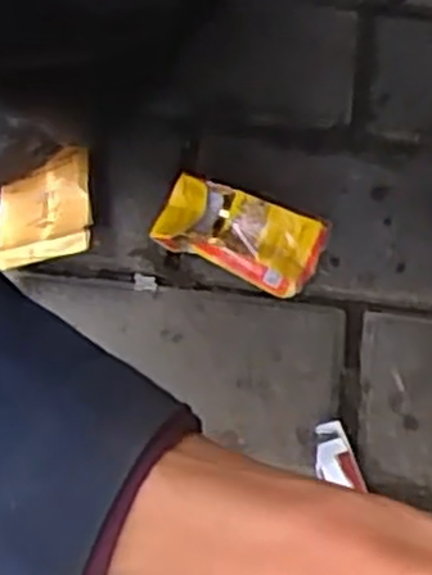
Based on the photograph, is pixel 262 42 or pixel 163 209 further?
pixel 262 42

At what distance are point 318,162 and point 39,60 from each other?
1.233 feet

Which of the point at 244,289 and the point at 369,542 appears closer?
the point at 369,542

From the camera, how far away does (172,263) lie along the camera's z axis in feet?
2.071

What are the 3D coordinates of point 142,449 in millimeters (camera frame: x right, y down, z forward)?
(-21, 46, 263)

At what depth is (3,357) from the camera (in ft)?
0.918

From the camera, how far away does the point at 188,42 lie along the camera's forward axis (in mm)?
708

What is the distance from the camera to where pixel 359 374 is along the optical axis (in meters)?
0.604

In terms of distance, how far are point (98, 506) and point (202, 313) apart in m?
0.364

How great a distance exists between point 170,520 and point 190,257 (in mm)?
380

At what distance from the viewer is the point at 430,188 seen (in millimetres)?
652

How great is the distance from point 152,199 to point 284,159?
0.102 meters

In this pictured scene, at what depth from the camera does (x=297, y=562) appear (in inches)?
9.74

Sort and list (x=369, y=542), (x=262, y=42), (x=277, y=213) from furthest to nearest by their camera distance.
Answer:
(x=262, y=42)
(x=277, y=213)
(x=369, y=542)

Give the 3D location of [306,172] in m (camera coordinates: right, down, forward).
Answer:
(0.067, -0.085, 0.658)

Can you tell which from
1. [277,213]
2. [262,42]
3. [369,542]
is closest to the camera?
[369,542]

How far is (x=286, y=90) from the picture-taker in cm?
68.7

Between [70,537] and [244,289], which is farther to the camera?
[244,289]

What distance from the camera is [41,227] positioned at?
0.608 metres

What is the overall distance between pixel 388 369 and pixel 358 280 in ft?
0.218

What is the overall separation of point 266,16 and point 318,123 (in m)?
0.113

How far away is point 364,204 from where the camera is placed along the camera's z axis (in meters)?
0.646

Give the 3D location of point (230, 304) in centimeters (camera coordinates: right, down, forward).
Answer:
(1.0, 1.2, 62.0)
